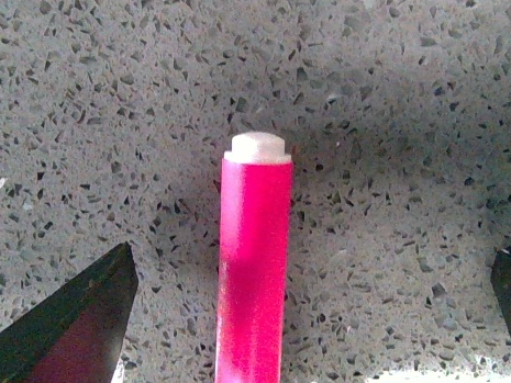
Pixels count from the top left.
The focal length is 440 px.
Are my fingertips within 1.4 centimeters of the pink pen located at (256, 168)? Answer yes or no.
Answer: No.
